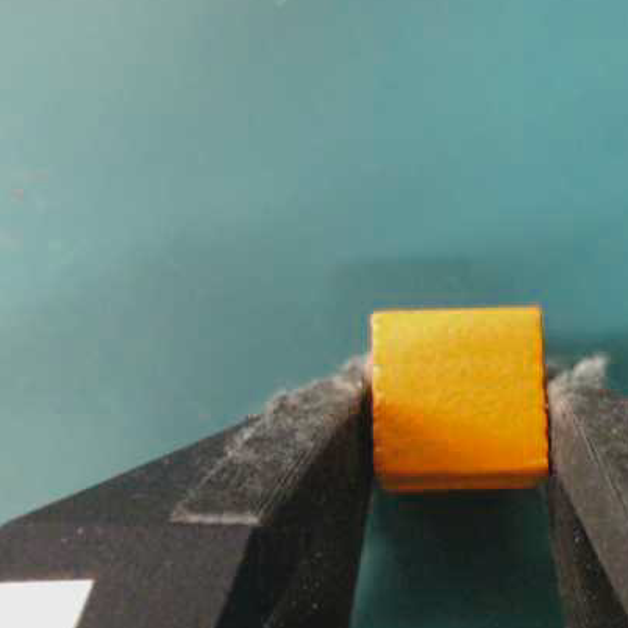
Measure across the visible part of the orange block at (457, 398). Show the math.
Physical span ≈ 2.6 cm
Opposite edges: (371, 401), (545, 396)
Span in pixels = sqrt((545 - 371)^2 + (401 - 396)^2) = 174 px
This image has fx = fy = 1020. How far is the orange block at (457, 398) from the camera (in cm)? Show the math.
Distance = focal length * physical span / span in pixels = 1020 * 2.6 / 174 = 15.2 cm
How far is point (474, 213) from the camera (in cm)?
18.3
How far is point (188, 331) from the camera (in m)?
0.173
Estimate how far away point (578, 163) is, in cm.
18.7
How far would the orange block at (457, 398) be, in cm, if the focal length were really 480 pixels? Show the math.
Distance = focal length * physical span / span in pixels = 480 * 2.6 / 174 = 7.2 cm
